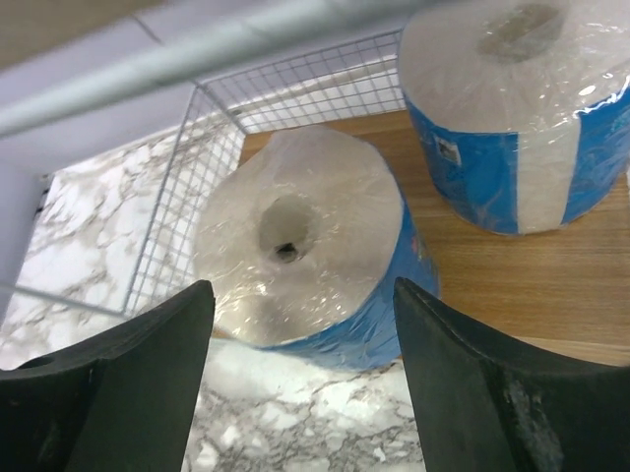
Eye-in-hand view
[request] Tell me the distance from the viewpoint to the spot at pixel (313, 417). No need to be exact.
[reply] 260 millimeters.
[request] Tell me the distance from the viewpoint to the spot at pixel (542, 260). No need to be exact.
[reply] 224 millimeters.
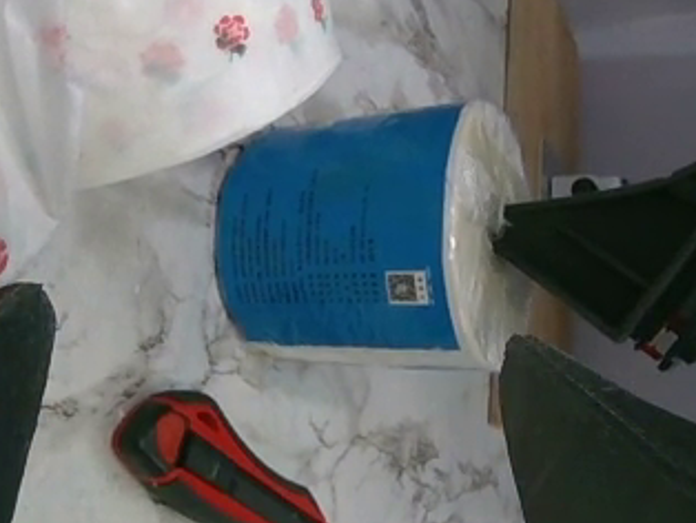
[request] Tell me the distance from the viewpoint to the spot at pixel (681, 406). No need to be exact.
[reply] 854 millimeters.
[request] Tell me the distance from the viewpoint to the spot at pixel (513, 162). No need to be exact.
[reply] 382 millimeters.
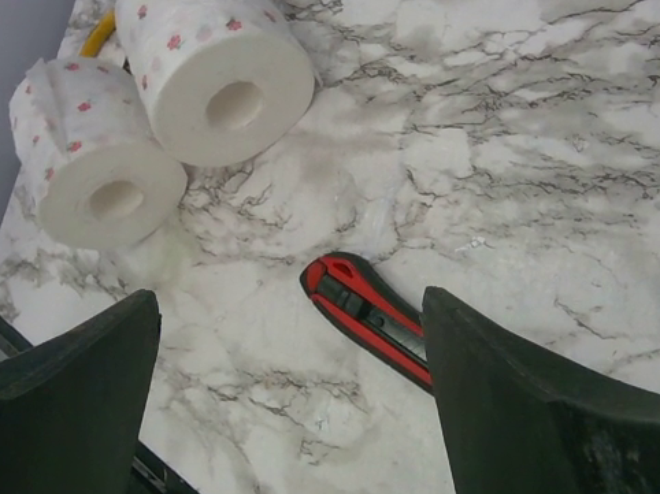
[request] Tell me the distance from the viewpoint to the spot at pixel (369, 96). No need to be exact.
[reply] 348 millimeters.
[request] Tell me the distance from the viewpoint to the spot at pixel (456, 28). No need to be exact.
[reply] 319 millimeters.
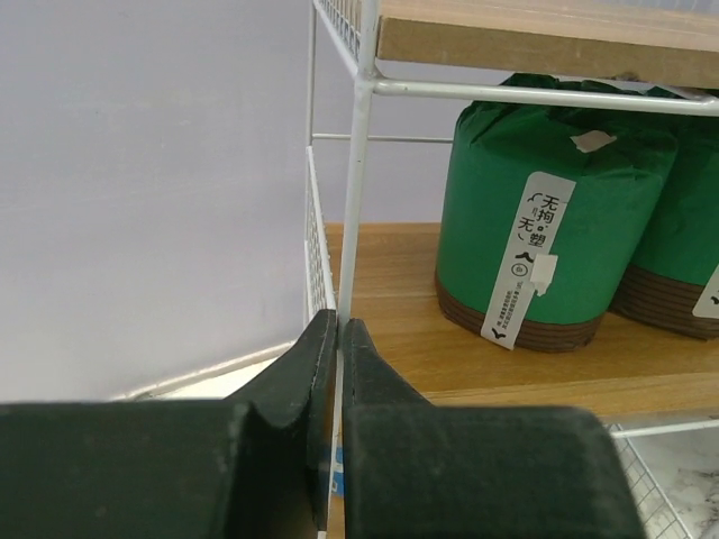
[request] Tell me the distance from the viewpoint to the spot at pixel (658, 69). No need to be exact.
[reply] 109 millimeters.
[request] Tell me the distance from the viewpoint to the spot at pixel (538, 206). No need to be exact.
[reply] 205 millimeters.
